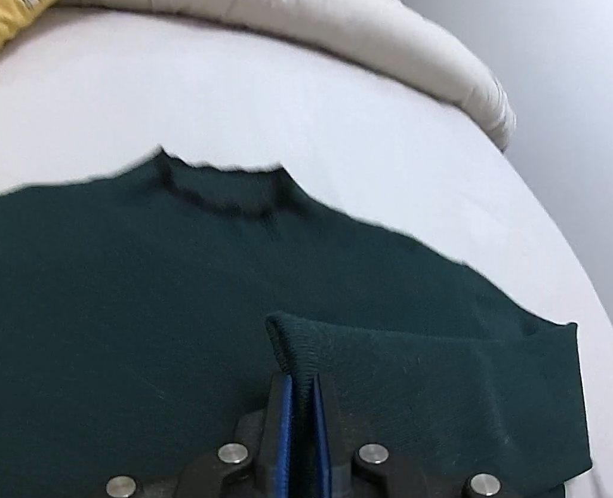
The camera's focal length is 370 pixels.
What's the camera depth reading for the surface at x=150, y=82? Round it. Roughly 33 cm.
So how far away from us is the surface at x=176, y=368 in this picture? Round it. Roughly 16 cm from the viewpoint.
how far apart the surface at x=556, y=128 and the surface at x=362, y=139
Round it. ~114 cm
I want to know how far the surface at x=362, y=139 is from the camera. Round it. Somewhere near 40 cm.
